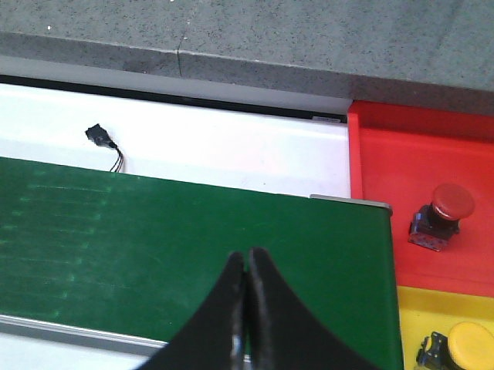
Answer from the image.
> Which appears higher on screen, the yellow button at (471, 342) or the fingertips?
the fingertips
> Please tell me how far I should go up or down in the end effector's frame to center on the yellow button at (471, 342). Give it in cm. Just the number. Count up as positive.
-14.5
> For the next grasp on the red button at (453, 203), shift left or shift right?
right
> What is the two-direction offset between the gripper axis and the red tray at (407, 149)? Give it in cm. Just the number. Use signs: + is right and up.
(20.8, -6.8)
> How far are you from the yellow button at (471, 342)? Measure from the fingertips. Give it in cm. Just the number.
25.2
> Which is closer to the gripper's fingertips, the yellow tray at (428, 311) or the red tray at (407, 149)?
yellow tray
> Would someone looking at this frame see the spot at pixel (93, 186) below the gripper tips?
no
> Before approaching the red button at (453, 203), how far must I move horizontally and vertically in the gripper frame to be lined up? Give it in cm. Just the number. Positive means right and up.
(19.3, -7.8)
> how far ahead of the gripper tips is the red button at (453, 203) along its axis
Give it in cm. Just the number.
22.3
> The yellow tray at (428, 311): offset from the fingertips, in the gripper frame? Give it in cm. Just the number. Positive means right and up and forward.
(17.4, -18.0, 19.7)
